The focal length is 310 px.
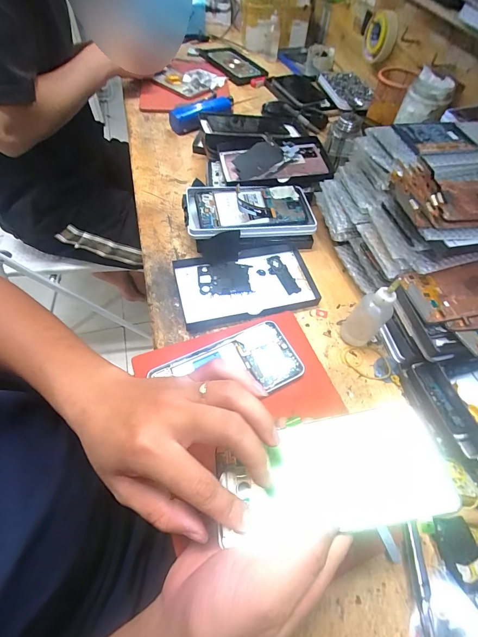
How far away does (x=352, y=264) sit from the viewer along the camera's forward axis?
1.367 ft

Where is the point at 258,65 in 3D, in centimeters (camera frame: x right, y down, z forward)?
(4.5, -58.7, 71.3)

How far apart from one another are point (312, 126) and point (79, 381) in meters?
0.588

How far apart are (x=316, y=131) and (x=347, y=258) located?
315mm

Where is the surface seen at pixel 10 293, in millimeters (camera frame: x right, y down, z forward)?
(-245, -27, 329)

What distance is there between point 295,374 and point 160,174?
0.407m

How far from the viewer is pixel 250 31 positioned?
74.1 centimetres

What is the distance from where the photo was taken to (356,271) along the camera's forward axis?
41.2 centimetres

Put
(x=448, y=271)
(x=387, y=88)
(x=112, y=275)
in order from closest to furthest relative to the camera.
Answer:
(x=448, y=271), (x=387, y=88), (x=112, y=275)

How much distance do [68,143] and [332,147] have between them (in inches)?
20.93

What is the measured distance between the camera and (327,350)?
374 millimetres

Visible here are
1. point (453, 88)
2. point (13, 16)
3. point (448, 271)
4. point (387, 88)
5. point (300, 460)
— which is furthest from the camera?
point (387, 88)

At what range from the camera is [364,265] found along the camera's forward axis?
40.6 centimetres

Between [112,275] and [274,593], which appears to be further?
[112,275]

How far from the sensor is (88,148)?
0.660m

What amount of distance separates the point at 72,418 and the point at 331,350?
11.01 inches

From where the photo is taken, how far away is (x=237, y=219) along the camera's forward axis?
16.88 inches

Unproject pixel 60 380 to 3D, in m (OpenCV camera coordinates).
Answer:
(-0.149, 0.051, 0.256)

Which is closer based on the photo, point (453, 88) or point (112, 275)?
point (453, 88)

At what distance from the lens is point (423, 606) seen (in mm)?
239

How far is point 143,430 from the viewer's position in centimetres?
19.6

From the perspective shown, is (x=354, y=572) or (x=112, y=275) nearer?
(x=354, y=572)

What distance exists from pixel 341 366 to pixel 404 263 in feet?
0.445
